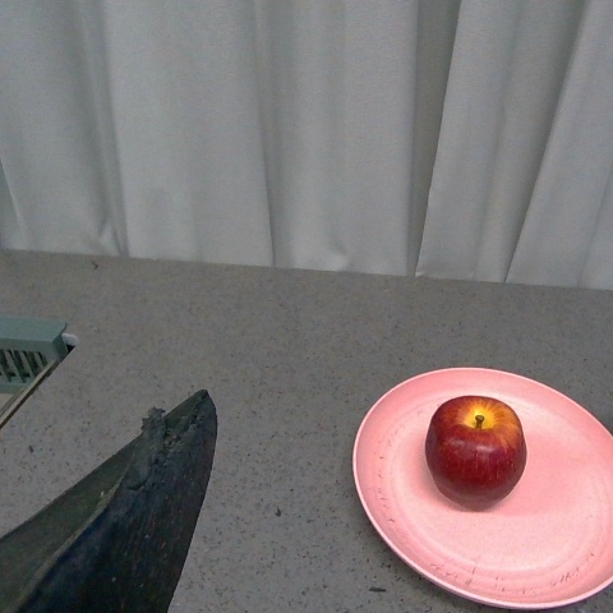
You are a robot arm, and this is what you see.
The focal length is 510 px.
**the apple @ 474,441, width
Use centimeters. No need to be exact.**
roughly 7 cm

